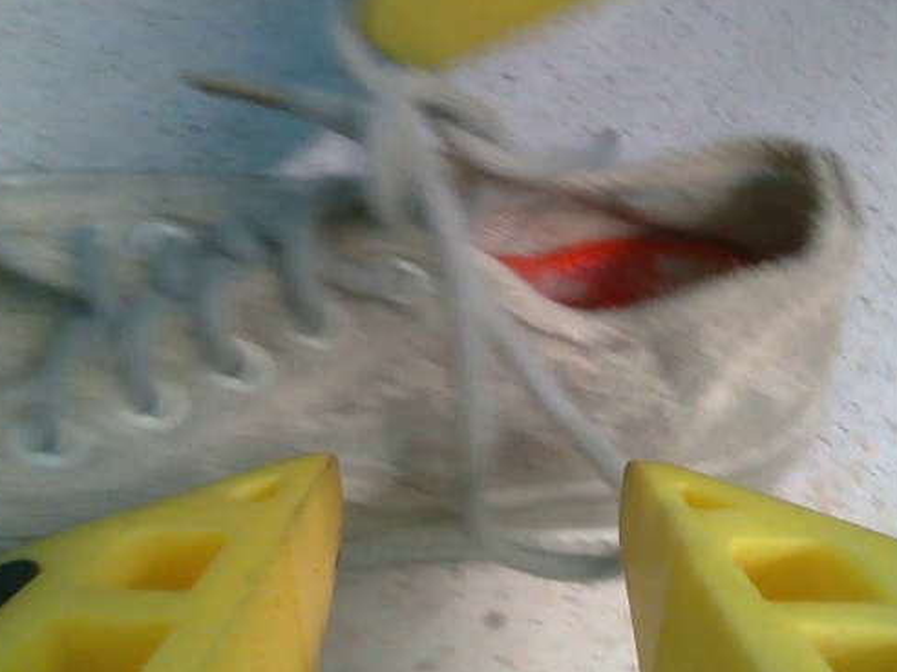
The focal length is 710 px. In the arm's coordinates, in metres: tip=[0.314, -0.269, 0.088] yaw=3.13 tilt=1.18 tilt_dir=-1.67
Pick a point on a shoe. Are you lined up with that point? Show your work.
Shoe: at (94, 298)
Going straight down, the gripper lands at: (406, 621)
Offset right in the image ≈ -0.066 m
Offset up in the image ≈ 0.039 m
Image right, in the arm's axes = (cos(yaw), sin(yaw)) = (cos(3.13), sin(3.13)) = (-1.000, 0.012)
Image up, in the arm's axes = (-sin(yaw), cos(yaw)) = (-0.012, -1.000)
Move = offset right × image right + offset up × image up = -0.066 × (-1.000, 0.012) + 0.039 × (-0.012, -1.000) = (0.066, -0.040) m
New position = tip + move = (0.314, -0.269) + (0.066, -0.040) = (0.380, -0.309) m
Length of the move = √(0.066² + (-0.040)²) = 0.077 m
Lined up (within 0.02 m)? 0.077 ≥ 0.02, so no
